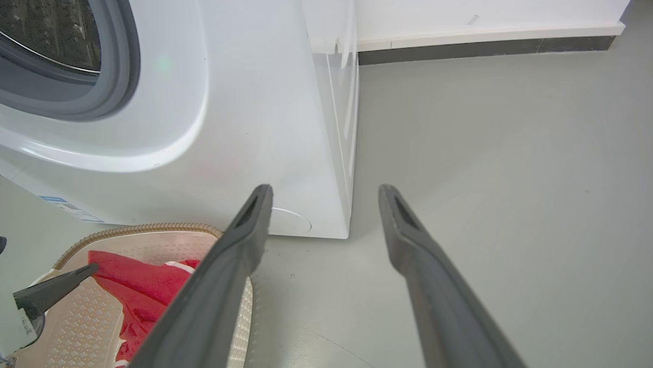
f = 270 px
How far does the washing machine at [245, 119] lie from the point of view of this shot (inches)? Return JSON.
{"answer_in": 10.0}
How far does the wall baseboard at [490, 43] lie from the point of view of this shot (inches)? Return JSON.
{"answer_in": 28.5}
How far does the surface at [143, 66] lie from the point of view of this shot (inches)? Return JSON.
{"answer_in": 9.4}
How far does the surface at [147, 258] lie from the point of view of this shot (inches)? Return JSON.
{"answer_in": 18.3}
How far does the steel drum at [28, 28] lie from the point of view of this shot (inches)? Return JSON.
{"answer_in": 13.3}
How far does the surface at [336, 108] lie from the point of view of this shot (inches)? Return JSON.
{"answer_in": 11.9}
